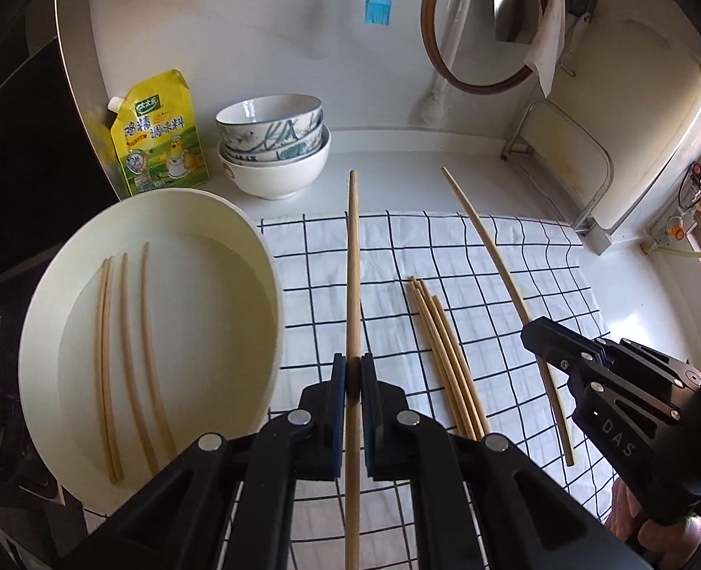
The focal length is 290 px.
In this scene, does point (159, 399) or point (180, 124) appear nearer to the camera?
point (159, 399)

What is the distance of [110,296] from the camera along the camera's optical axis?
0.730ft

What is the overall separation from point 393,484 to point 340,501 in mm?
46

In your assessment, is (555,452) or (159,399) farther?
(555,452)

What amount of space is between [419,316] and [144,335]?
26.8 cm

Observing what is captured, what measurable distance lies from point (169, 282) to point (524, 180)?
23.02 inches

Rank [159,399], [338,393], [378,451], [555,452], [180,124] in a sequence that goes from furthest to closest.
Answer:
[180,124] → [555,452] → [159,399] → [338,393] → [378,451]

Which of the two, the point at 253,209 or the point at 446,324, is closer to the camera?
the point at 446,324

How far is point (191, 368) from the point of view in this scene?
20.5 centimetres

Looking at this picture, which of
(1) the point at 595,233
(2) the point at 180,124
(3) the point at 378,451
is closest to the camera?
(3) the point at 378,451

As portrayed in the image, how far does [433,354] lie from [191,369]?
21.7 centimetres

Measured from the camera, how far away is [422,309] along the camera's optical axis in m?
0.278

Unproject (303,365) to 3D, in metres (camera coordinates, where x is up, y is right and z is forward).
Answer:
(-0.071, -0.041, 0.242)

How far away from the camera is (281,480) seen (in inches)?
2.07

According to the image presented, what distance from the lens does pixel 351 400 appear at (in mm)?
116

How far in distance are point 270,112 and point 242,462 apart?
14.07 inches

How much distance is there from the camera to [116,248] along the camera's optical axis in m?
0.245

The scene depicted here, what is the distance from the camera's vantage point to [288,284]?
283 mm

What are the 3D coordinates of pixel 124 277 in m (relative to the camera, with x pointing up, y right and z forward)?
(0.009, -0.241, 0.235)

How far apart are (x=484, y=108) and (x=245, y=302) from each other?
488 mm

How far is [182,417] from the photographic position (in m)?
0.182

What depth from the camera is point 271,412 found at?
0.218m

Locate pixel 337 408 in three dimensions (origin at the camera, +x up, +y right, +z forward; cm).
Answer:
(-3.9, -0.4, 8.4)
